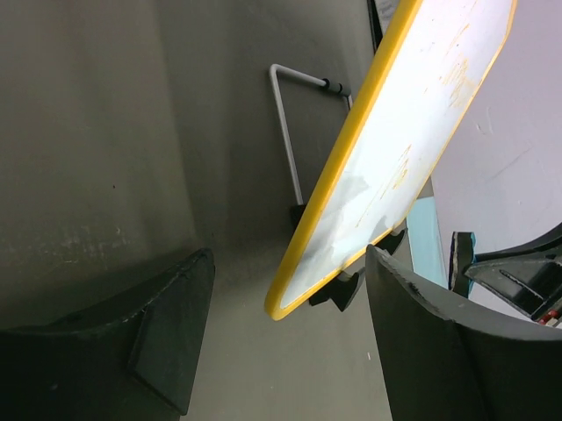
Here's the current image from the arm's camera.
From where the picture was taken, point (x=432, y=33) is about 5 inches away.
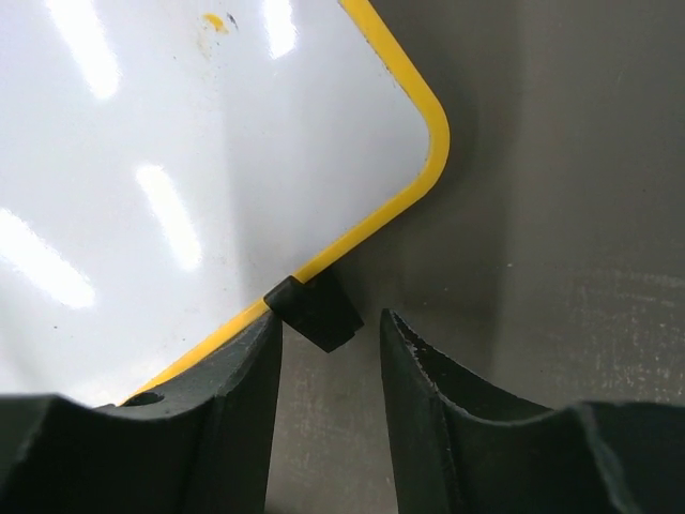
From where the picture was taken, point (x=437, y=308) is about 6 inches away.
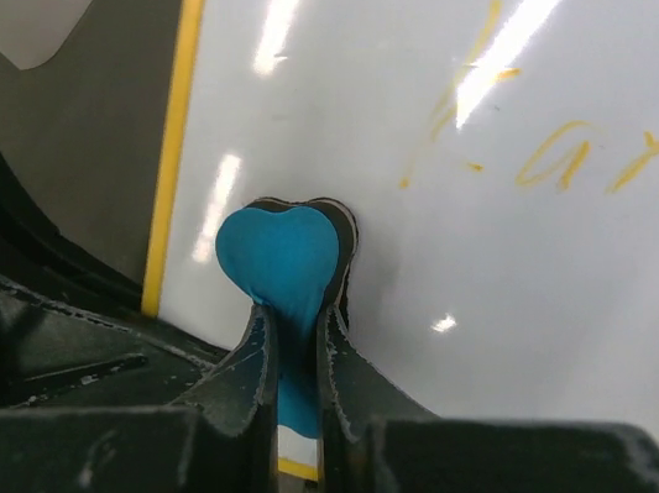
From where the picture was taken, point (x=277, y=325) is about 5 inches away.
